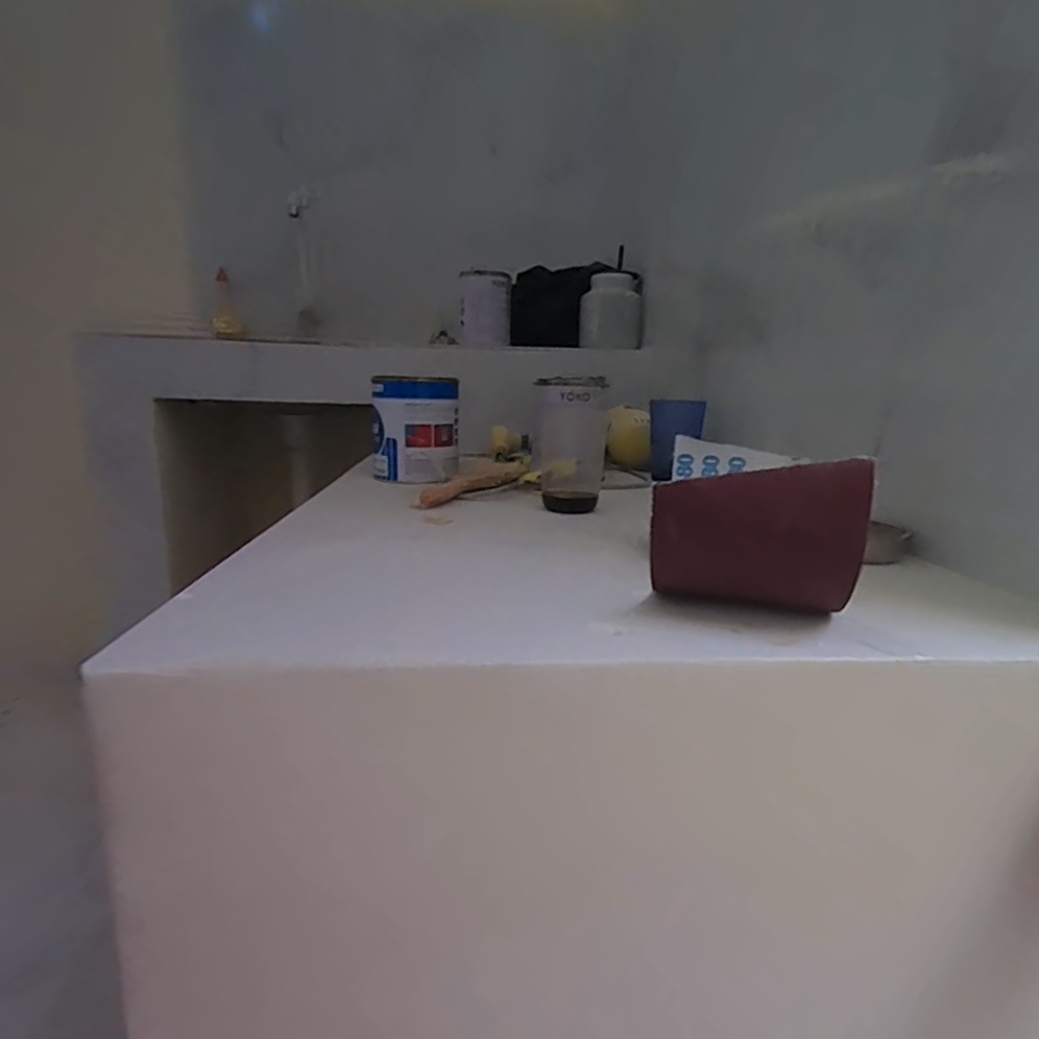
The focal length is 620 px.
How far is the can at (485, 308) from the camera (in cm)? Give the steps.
Opposite edges: (484, 269), (484, 347)
Actual size ≈ 14.5 cm
Size in the image = 347 - 269 = 78 px
Depth = focal length · actual size / size in the image = 620 · 14.5 / 78 = 115.3 cm
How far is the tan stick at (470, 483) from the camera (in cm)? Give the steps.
Opposite edges: (415, 503), (525, 468)
Actual size ≈ 12.8 cm
Size in the image = √((525 - 415)² + (503 - 468)²) = 115 px
Depth = focal length · actual size / size in the image = 620 · 12.8 / 115 = 69.0 cm
